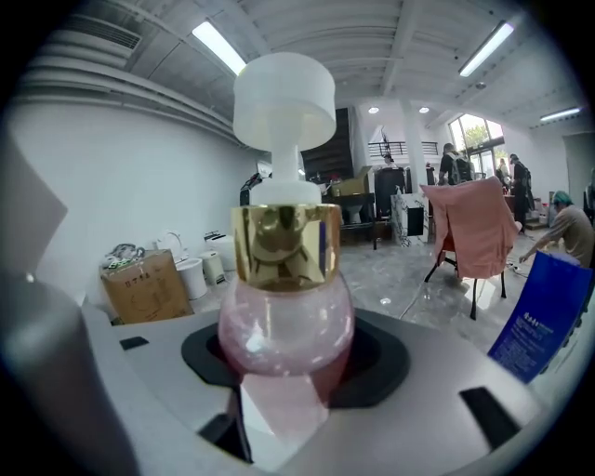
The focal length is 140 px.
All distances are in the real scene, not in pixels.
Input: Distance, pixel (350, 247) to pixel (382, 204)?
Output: Around 111.9 centimeters.
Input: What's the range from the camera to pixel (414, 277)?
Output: Around 113.2 centimeters.
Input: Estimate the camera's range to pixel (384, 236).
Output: Around 234.4 centimeters.
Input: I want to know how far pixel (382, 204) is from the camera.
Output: Around 242.4 centimeters.
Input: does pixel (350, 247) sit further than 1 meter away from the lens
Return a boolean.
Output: True
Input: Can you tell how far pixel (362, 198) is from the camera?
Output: Around 192.2 centimeters.
